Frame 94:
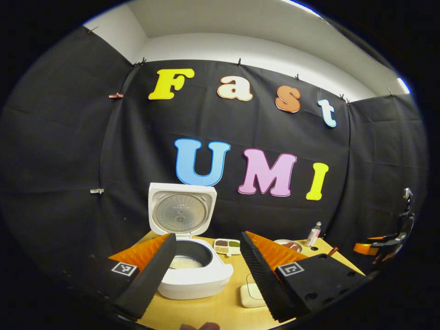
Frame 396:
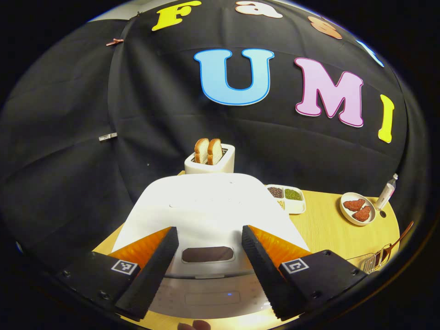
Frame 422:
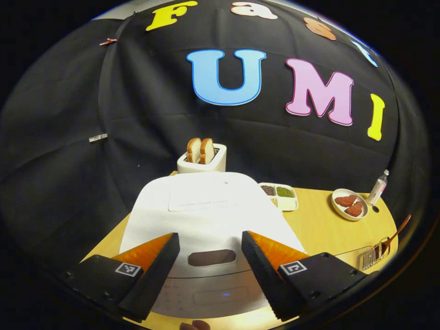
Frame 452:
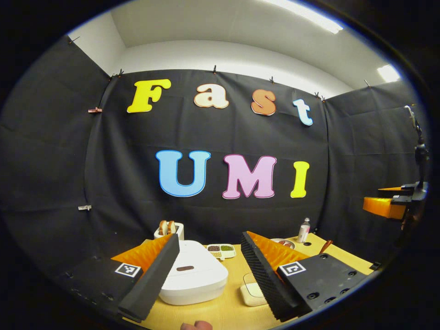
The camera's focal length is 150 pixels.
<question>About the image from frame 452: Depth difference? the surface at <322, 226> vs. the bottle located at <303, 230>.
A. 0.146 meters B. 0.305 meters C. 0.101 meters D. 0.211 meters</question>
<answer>D. 0.211 meters</answer>
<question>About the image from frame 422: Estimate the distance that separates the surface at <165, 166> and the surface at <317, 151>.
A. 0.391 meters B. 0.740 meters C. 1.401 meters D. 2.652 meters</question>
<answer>B. 0.740 meters</answer>
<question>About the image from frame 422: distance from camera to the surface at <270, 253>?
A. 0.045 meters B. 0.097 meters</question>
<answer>B. 0.097 meters</answer>
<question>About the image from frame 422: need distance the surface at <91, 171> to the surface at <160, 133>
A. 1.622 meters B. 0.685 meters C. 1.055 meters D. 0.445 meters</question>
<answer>D. 0.445 meters</answer>
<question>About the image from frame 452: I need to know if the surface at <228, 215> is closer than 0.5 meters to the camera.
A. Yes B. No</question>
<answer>B. No</answer>
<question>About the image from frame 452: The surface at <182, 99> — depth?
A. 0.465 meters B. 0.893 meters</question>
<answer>B. 0.893 meters</answer>
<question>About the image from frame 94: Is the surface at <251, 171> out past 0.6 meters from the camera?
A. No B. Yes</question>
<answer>B. Yes</answer>
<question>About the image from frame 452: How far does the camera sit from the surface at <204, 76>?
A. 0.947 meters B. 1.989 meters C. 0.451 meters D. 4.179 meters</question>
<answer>A. 0.947 meters</answer>
